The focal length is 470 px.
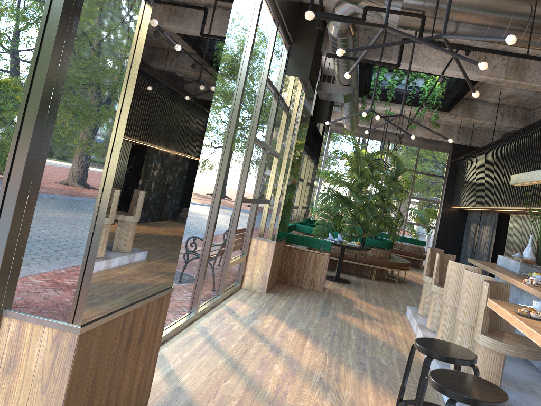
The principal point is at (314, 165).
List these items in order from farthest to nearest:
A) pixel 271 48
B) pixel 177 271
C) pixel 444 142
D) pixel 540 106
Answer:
pixel 444 142 → pixel 540 106 → pixel 271 48 → pixel 177 271

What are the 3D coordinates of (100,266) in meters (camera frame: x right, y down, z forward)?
(-0.97, 0.46, 2.12)

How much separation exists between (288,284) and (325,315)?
171cm

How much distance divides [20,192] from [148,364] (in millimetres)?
1411

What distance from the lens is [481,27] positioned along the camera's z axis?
4.88 m

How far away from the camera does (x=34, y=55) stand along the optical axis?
2082 mm

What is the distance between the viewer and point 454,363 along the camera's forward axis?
2968 millimetres

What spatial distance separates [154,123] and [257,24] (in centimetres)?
314

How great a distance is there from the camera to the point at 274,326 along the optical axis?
5.33 metres

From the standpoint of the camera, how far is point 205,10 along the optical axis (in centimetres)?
275

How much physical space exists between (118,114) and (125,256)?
2.36 ft

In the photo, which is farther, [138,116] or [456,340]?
[456,340]

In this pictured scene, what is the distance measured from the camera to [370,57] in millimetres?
7822

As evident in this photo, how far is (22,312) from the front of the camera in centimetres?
208

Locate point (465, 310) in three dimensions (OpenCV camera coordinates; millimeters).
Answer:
(1434, 1380, 4463)

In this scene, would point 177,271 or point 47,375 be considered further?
point 177,271

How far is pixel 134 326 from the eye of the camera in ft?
8.52

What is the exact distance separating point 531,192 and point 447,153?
6.94 metres

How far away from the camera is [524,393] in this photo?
427cm

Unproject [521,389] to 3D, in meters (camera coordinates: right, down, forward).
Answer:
(1.92, 2.08, 4.37)

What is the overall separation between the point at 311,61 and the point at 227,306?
3.73 meters

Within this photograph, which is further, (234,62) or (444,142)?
(444,142)

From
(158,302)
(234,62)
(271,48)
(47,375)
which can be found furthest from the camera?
(271,48)
